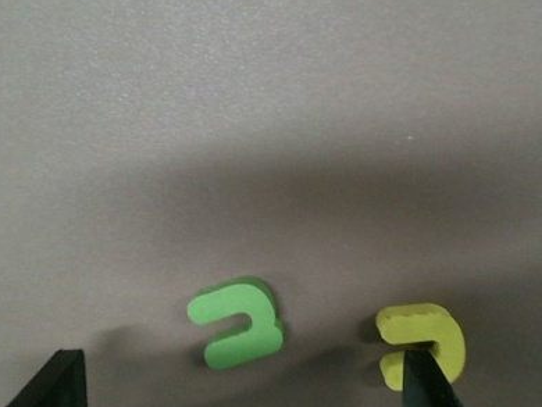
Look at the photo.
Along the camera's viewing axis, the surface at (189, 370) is 17.1 cm out.
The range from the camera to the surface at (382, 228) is 16.1 cm.
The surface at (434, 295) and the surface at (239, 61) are 9.1 cm apart.
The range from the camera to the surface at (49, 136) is 16.0 cm.
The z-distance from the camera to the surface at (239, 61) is 15.4 cm.
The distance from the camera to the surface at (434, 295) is 16.4 cm.
